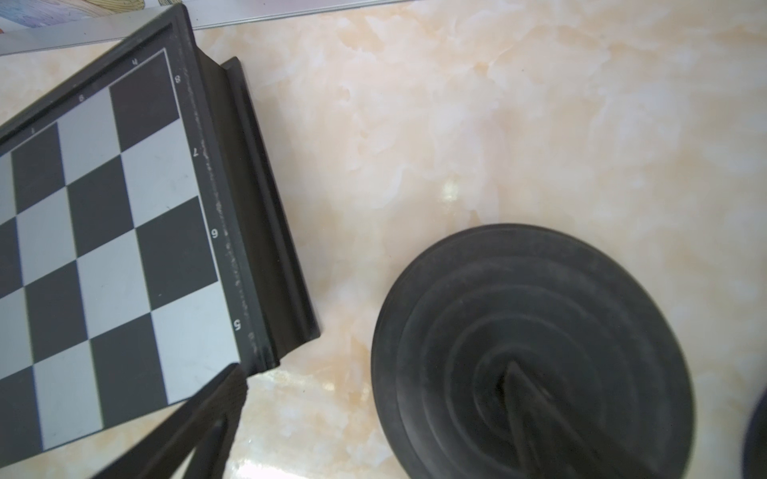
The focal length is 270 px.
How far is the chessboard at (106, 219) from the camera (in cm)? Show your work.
Actual span ≈ 15.3 cm
Opposite edges: (65, 82), (162, 407)
Apparent span = sqrt((162 - 65)^2 + (407 - 82)^2) = 339 px
Distance from the camera = focal length * actual span / apparent span = 270 * 15.3 / 339 = 12.2 cm
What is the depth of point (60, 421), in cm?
12.2
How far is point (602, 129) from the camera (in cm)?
11.6
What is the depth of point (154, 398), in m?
0.113
